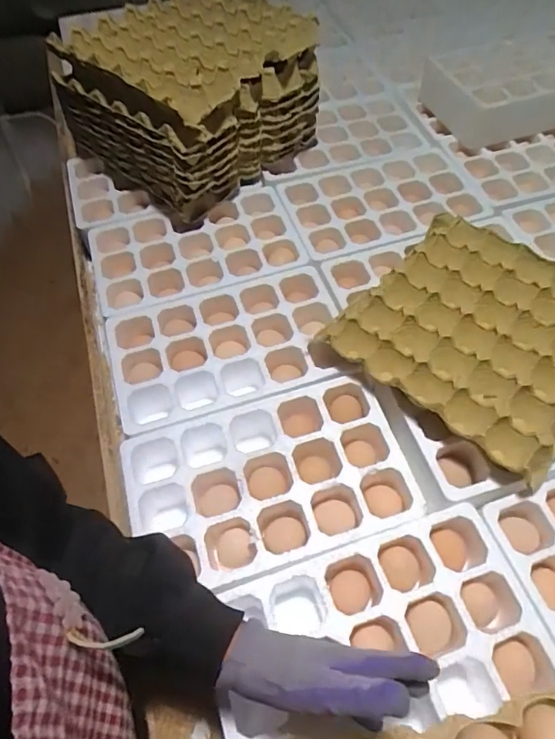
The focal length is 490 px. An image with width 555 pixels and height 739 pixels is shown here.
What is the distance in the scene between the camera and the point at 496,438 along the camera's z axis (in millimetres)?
517

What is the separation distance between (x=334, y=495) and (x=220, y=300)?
1.009 feet

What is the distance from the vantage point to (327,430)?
546 mm

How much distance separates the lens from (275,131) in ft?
2.56

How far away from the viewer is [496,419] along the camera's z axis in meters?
0.51

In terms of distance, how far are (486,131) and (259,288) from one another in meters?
0.54

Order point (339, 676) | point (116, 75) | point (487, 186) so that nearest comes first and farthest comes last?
point (339, 676) → point (116, 75) → point (487, 186)

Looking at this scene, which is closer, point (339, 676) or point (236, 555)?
point (339, 676)

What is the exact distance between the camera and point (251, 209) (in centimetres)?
78.1

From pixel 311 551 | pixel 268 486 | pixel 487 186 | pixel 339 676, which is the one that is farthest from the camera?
pixel 487 186

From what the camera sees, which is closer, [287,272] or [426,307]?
[426,307]

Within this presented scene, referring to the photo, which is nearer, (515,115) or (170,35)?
(170,35)

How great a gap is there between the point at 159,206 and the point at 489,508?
643mm

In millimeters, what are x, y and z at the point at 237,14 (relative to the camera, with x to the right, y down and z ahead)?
(-63, -565, 782)

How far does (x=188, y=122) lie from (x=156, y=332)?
0.28m

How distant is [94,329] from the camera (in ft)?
2.39

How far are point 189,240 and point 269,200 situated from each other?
149mm

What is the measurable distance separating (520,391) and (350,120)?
64.1 cm

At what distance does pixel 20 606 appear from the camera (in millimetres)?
238

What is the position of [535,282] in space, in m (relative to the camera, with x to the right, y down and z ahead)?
(0.327, -0.110, 0.615)

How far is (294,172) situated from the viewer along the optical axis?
0.82 meters

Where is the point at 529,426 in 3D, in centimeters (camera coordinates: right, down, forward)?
(27.8, 6.3, 53.2)

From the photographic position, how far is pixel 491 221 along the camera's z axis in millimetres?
735
